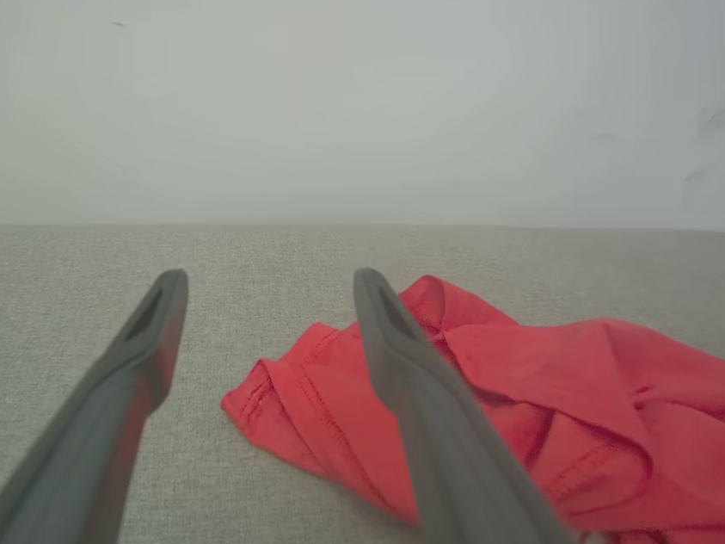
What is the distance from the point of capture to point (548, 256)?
42.1 centimetres

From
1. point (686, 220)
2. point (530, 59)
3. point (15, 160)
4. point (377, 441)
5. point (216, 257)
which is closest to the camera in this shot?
point (377, 441)

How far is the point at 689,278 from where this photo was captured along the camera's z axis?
1.423 ft

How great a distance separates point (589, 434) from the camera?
0.588ft

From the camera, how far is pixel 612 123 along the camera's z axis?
2.083ft

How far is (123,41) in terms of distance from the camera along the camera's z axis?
1.323ft

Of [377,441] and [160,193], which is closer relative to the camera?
[377,441]

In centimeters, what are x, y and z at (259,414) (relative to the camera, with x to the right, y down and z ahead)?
(-5.2, 7.2, 20.7)

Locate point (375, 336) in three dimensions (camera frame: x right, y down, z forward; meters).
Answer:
(0.002, 0.013, 0.090)

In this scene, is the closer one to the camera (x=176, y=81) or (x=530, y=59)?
(x=176, y=81)

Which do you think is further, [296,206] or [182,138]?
[296,206]

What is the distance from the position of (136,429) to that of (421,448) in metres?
0.048

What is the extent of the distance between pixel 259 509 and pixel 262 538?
12 millimetres

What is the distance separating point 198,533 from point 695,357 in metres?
0.272

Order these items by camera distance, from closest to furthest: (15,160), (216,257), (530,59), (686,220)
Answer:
(216,257), (15,160), (530,59), (686,220)

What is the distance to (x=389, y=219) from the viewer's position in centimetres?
62.2

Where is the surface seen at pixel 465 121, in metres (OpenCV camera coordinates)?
(0.132, -0.197, 0.571)

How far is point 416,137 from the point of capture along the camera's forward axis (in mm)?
563

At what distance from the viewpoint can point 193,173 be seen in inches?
19.80

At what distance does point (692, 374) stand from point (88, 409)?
11.24 inches

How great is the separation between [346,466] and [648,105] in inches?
26.78

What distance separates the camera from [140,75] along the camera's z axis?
425 mm

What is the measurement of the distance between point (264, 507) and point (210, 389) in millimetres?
69
